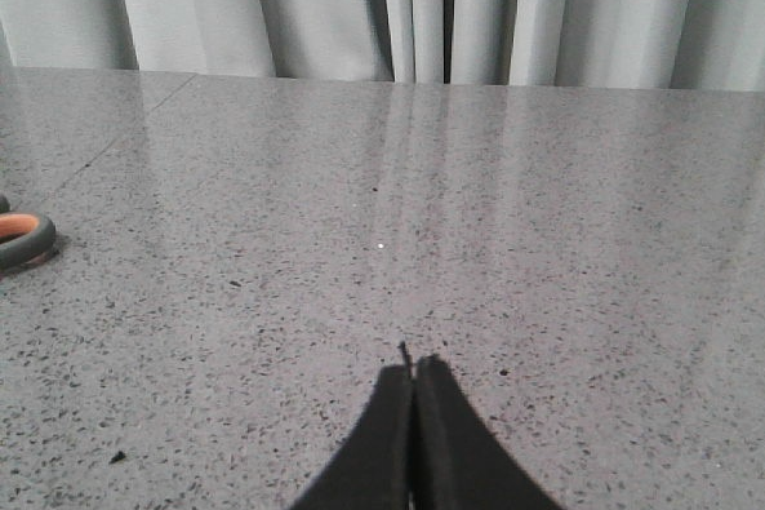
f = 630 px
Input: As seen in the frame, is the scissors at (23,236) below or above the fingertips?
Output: above
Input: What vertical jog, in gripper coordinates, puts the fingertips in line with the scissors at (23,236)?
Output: down by 3.0 centimetres
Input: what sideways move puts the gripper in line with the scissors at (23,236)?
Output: left by 17.6 centimetres
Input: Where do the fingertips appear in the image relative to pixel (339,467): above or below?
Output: above
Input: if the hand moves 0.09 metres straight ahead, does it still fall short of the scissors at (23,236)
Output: yep
